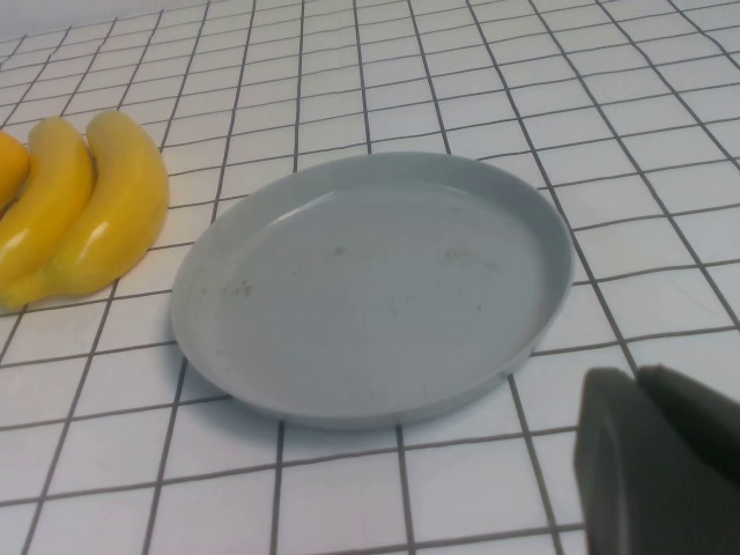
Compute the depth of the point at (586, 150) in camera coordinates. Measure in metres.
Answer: About 0.415m from the camera.
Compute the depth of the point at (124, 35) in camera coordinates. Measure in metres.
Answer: About 0.708m from the camera.
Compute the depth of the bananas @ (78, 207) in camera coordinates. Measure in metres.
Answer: About 0.412m from the camera.
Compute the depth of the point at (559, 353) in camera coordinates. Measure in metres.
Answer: About 0.303m from the camera.
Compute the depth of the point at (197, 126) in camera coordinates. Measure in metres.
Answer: About 0.528m from the camera.
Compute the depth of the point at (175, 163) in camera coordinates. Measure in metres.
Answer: About 0.490m from the camera.
